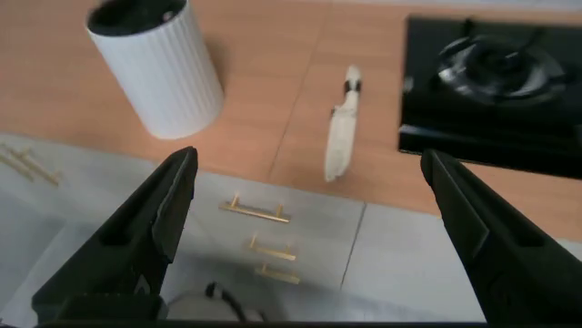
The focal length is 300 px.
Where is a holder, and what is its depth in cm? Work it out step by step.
Location: (159, 77)
Edges: (120, 85), (202, 35)
Size in the image = √((202 - 120)² + (85 - 35)²) = 96 px
True size ≈ 13.9 cm
Distance from the camera = focal length · true size / size in the image = 300 · 13.9 / 96 = 43.4 cm
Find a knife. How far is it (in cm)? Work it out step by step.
Location: (343, 137)
Edges: (330, 121), (355, 126)
Size in the image = √((355 - 330)² + (126 - 121)²) = 25 px
True size ≈ 4.3 cm
Distance from the camera = focal length · true size / size in the image = 300 · 4.3 / 25 = 51.6 cm
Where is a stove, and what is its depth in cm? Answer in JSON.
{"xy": [491, 91], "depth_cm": 52.5}
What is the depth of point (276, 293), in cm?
111.6
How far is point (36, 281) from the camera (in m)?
1.226
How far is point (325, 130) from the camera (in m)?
0.513
